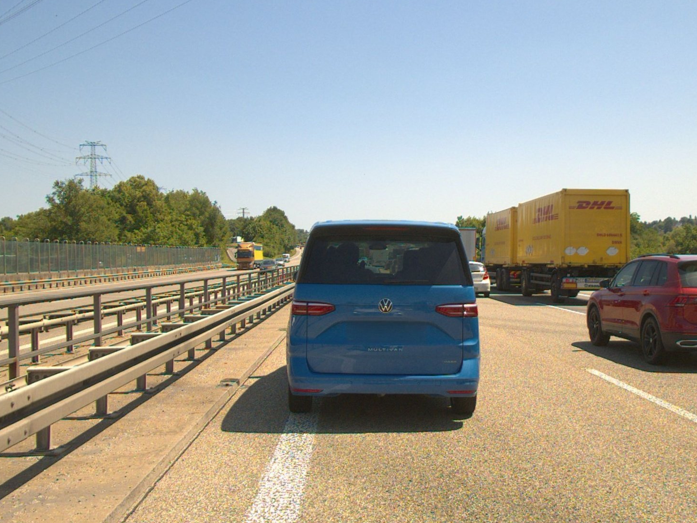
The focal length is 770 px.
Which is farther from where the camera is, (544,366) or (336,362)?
(544,366)

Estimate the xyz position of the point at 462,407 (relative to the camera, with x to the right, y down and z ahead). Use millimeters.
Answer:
(1121, 1369, 7574)

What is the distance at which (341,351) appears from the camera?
23.3 feet

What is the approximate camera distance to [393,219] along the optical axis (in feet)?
24.7

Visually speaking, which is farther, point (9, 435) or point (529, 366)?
point (529, 366)

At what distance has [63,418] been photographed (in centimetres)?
507

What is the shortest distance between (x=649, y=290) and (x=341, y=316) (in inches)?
268

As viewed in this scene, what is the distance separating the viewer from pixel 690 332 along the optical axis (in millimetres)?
10855

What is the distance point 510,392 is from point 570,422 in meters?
1.66

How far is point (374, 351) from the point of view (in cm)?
703

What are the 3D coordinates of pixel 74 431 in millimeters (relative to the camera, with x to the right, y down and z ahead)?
(-2269, 1340, 6511)

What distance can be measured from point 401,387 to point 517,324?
12585 mm

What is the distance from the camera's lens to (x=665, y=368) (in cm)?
1111

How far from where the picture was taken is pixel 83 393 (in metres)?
5.55

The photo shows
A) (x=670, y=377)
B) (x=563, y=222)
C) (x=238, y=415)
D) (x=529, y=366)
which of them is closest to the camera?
(x=238, y=415)

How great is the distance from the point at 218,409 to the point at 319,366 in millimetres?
1284

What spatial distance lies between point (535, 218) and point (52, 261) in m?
43.9

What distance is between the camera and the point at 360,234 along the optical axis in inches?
280

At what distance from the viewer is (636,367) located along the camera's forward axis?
36.9ft

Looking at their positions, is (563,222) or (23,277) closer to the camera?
(563,222)

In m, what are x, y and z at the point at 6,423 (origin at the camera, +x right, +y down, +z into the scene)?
(-1.92, 0.86, 4.42)

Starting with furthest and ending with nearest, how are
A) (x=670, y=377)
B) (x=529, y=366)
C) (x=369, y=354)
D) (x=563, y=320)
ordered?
(x=563, y=320) > (x=529, y=366) > (x=670, y=377) > (x=369, y=354)

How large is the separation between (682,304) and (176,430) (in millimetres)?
7722
